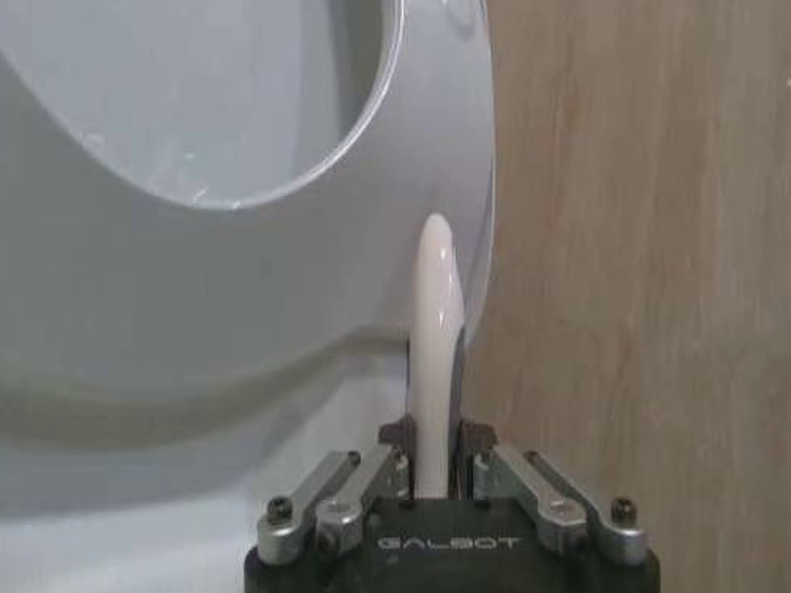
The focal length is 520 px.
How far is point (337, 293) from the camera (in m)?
0.263
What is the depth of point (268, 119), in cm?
31.1
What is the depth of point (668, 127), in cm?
57.0
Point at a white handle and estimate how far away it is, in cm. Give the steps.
Position in the image: (437, 312)
Endpoints: (411, 355), (456, 357)
Apparent span = √((456 - 411)² + (357 - 355)²) = 45 px
Real span ≈ 1.7 cm
Depth = focal length · real span / apparent span = 520 · 1.7 / 45 = 19.6 cm
